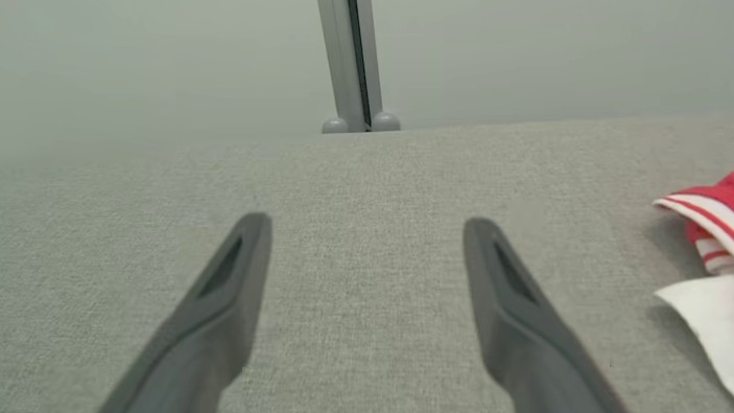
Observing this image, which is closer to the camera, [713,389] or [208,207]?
[713,389]

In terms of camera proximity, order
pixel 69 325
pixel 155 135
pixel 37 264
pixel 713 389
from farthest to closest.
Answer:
pixel 155 135
pixel 37 264
pixel 69 325
pixel 713 389

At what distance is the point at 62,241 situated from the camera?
31.8 cm

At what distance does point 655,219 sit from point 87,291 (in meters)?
0.305

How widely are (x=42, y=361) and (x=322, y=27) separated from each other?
1.697ft

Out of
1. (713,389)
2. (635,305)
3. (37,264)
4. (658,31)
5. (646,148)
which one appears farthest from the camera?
(658,31)

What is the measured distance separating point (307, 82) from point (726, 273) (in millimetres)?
565

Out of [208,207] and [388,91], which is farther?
[388,91]

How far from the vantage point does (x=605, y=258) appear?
0.250 m

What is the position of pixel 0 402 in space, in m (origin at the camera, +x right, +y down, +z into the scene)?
(-0.158, 0.084, 0.219)

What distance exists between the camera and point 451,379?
0.202 m

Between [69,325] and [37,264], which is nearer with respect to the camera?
[69,325]

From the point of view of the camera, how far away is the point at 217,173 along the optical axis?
0.376 meters

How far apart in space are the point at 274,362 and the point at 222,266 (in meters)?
0.140

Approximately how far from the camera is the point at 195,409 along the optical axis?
0.228ft

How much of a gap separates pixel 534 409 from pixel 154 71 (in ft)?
2.431

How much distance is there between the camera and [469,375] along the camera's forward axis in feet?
0.667

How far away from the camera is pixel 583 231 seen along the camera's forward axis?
0.270m

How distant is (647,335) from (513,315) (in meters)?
0.163

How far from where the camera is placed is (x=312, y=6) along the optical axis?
0.636 meters

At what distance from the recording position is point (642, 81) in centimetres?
63.2

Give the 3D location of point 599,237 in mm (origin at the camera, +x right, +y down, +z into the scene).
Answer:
(120, 16, 264)

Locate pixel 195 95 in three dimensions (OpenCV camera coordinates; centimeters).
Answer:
(-24.0, -15.5, 72.0)
